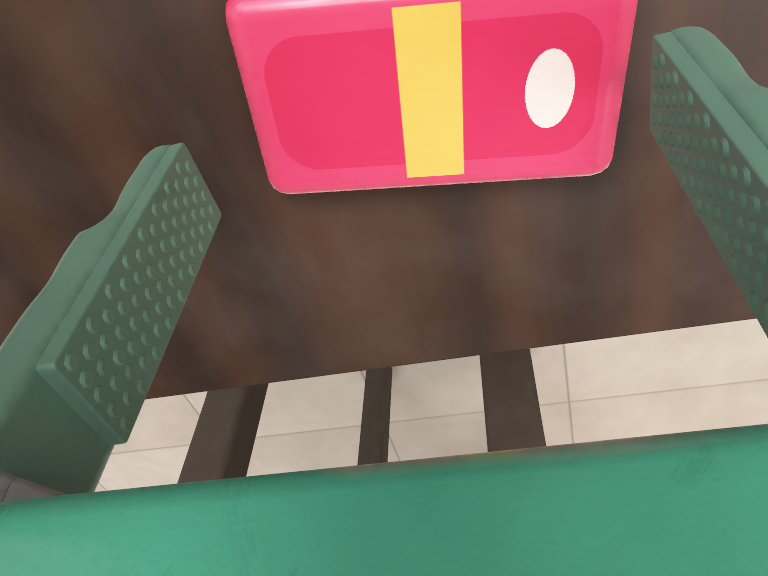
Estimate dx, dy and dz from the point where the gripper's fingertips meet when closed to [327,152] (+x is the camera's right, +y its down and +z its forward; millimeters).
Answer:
(-21, -1, 20)

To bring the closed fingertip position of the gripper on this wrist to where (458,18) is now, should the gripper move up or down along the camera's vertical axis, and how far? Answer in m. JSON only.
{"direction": "up", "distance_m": 0.025}

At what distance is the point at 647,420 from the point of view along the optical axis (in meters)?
1.470

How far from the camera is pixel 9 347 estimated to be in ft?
0.326

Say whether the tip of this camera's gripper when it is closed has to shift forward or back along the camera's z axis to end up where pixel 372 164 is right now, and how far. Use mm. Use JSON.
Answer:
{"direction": "forward", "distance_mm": 22}

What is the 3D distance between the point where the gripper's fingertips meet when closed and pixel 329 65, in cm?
2.7

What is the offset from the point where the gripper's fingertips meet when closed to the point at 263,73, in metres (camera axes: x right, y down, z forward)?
(-0.035, -0.017, 0.007)

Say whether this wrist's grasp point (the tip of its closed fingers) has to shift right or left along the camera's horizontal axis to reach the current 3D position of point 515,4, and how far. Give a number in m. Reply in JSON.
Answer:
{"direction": "right", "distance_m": 0.023}

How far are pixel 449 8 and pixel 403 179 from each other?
0.150 ft

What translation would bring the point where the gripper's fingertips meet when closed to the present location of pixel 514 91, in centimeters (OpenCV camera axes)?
(2.5, -1.2, 0.6)

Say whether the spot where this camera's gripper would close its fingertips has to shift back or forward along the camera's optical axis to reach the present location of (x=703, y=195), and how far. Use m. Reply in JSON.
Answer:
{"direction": "back", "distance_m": 0.033}

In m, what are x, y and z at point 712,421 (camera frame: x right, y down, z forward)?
(0.782, 0.318, 1.460)

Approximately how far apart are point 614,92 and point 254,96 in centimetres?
8.8

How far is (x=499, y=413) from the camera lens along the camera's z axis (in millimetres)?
551

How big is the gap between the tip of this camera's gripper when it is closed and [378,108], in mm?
17

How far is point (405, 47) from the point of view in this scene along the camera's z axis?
14.3 centimetres

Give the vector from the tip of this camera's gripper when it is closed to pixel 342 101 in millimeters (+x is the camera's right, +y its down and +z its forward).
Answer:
(-16, -11, 10)

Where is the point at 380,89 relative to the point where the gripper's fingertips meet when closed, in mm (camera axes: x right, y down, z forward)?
(-7, -13, 8)

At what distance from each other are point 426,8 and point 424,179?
0.045m

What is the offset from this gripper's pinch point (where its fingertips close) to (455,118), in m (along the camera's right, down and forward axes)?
(0.012, -0.007, 0.012)
